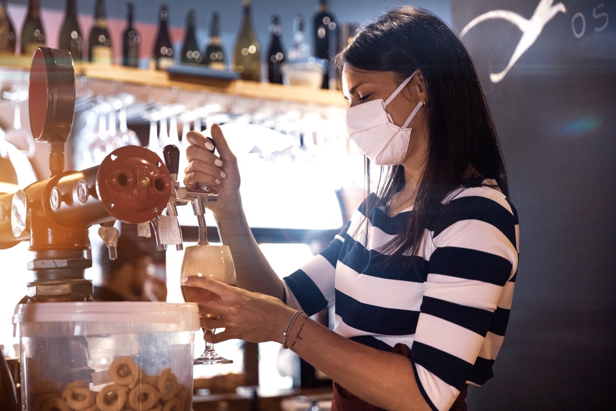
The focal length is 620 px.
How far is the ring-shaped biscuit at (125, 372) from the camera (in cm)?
73.0
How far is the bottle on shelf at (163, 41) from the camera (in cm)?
326.8
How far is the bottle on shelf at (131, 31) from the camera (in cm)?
299.2
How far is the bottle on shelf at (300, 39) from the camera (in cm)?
315.0
